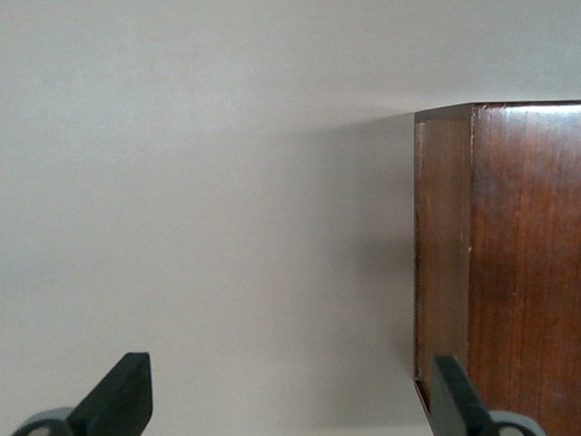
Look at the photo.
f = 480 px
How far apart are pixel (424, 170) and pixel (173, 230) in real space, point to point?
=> The distance is about 31.2 cm.
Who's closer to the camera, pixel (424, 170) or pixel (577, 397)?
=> Pixel (577, 397) sits closer.
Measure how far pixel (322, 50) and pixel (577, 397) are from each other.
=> It comes to 43.6 cm.
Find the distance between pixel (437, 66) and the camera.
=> It's about 54.9 cm away.
